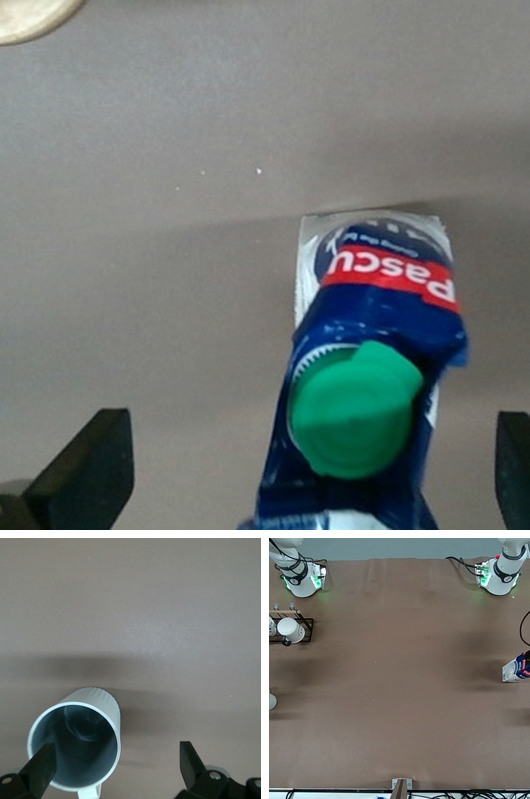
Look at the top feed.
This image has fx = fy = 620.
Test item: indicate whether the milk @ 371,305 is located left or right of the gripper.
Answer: Looks like right.
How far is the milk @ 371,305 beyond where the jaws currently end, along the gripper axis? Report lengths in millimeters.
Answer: Roughly 6 millimeters ahead of the tips.
